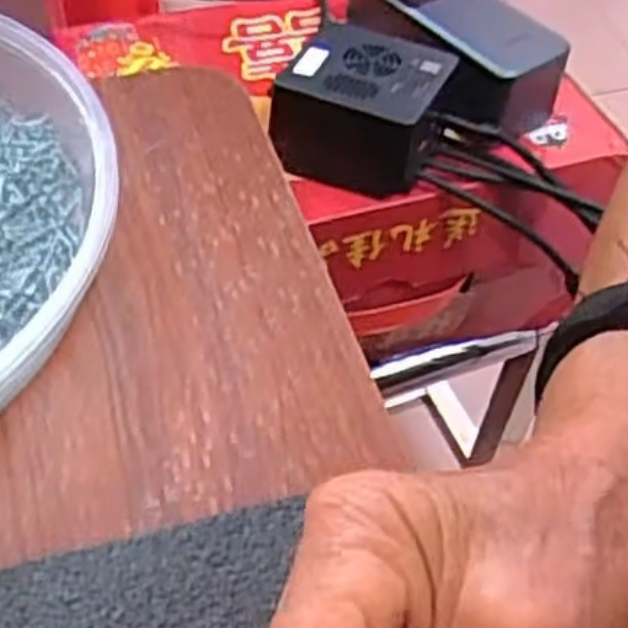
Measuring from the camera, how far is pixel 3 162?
1.193 feet

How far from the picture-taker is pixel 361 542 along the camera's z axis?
19.1 centimetres

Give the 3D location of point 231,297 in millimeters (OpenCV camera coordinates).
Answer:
(-31, -6, 358)

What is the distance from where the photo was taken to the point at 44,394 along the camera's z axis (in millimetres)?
318

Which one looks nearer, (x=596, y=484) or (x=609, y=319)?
(x=596, y=484)

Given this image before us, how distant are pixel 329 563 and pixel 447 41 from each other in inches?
14.85

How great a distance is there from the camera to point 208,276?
363mm

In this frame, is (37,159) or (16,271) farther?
(37,159)

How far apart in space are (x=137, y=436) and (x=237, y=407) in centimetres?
3.5

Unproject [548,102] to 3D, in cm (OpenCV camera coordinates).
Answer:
(12.7, -11.5, 52.3)

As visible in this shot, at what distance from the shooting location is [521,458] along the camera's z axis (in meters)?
0.216

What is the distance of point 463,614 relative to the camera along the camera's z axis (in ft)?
0.619

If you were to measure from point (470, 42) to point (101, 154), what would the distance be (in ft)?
0.791

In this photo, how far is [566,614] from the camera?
186 mm

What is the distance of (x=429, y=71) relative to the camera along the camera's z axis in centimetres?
48.4

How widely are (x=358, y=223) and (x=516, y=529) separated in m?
0.308

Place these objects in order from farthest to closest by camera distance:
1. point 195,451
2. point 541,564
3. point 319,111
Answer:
point 319,111
point 195,451
point 541,564

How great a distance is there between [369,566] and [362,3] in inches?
16.97

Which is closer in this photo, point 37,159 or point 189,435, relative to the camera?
point 189,435

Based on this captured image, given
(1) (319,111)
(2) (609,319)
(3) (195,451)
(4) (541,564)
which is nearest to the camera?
(4) (541,564)

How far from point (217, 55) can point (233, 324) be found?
26.5 centimetres

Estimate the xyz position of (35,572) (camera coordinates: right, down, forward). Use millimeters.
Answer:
(-81, 75, 269)

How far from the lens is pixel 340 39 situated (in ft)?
1.645
